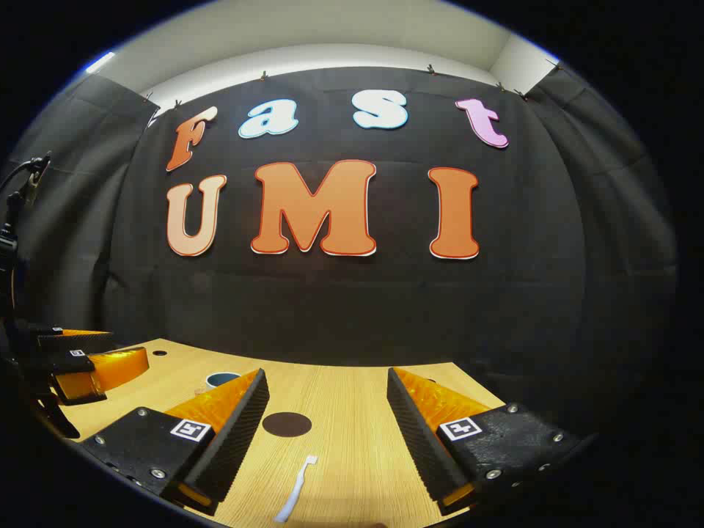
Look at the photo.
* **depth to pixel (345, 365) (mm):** 643
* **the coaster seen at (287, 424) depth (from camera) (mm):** 319
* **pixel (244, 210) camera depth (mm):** 624
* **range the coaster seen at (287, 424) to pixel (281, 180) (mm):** 667
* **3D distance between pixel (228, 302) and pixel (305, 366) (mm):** 323
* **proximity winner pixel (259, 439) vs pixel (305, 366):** pixel (259, 439)
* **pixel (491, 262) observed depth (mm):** 581
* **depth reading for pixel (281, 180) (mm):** 607
